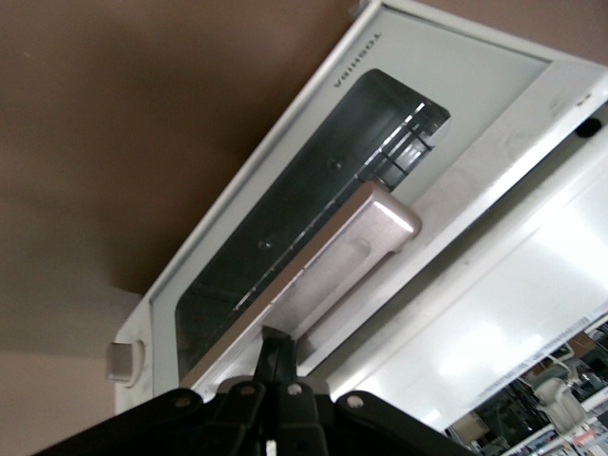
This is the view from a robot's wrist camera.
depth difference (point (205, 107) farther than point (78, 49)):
52 millimeters
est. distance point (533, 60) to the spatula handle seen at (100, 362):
spatula handle not visible
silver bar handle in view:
YES
